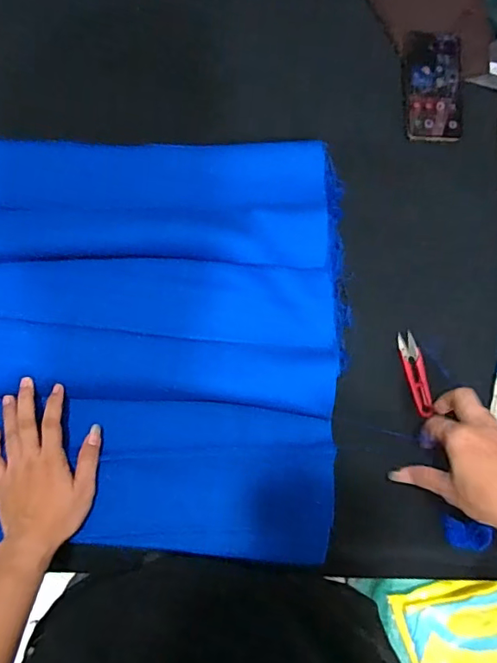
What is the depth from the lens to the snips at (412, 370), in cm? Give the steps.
Edge pixels: (404, 334), (429, 418)
Actual span across the view ~ 10.6 cm
Apparent span = sqrt((429 - 404)**2 + (418 - 334)**2) = 88 px
Focal length ~ 500 px
Depth = focal length * actual span / apparent span = 500 * 10.6 / 88 = 60.2 cm
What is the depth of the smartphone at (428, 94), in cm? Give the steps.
Edge pixels: (430, 33), (433, 142)
Actual span across the view ~ 15.2 cm
Apparent span = sqrt((433 - 430)**2 + (142 - 33)**2) = 109 px
Depth = focal length * actual span / apparent span = 500 * 15.2 / 109 = 69.7 cm
